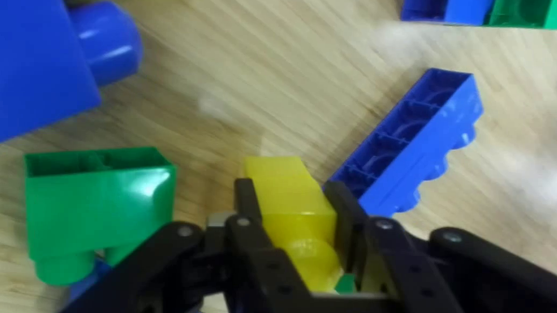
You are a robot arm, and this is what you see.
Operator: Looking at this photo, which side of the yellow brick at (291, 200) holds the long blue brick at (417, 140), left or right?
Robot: right
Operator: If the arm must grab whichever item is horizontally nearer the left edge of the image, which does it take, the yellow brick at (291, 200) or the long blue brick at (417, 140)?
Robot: the yellow brick
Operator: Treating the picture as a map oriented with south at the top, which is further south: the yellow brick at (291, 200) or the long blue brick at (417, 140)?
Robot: the long blue brick
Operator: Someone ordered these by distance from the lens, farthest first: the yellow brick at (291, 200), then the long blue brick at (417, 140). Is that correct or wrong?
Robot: wrong
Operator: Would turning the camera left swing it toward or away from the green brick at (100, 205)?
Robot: toward
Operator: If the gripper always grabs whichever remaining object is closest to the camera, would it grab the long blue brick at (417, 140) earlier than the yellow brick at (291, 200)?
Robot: no
